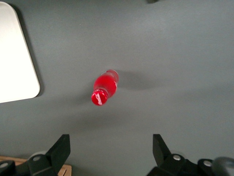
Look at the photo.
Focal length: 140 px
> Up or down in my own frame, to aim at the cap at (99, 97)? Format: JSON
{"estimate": "up"}
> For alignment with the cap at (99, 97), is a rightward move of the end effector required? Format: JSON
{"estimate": false}
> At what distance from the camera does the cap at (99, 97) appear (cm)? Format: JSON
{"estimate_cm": 23.2}
